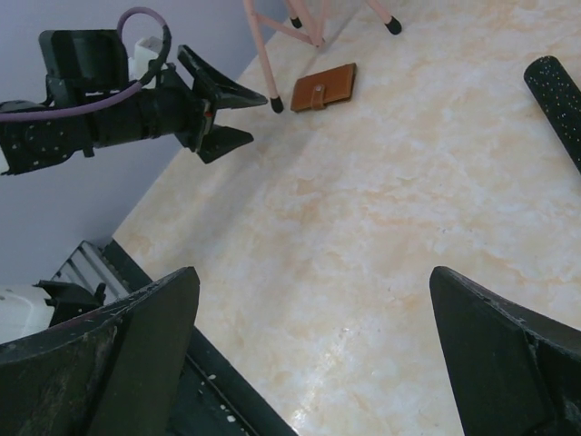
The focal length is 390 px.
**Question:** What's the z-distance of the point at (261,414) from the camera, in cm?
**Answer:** Maybe 43.3 cm.

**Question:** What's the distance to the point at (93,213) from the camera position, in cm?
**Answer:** 77.6 cm or so.

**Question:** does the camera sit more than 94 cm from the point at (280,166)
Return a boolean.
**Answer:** false

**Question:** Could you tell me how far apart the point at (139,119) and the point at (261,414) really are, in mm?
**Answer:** Best guess: 353 mm.

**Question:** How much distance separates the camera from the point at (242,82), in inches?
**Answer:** Depth: 30.8 in.

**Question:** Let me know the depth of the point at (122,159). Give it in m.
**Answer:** It's about 0.773 m away.

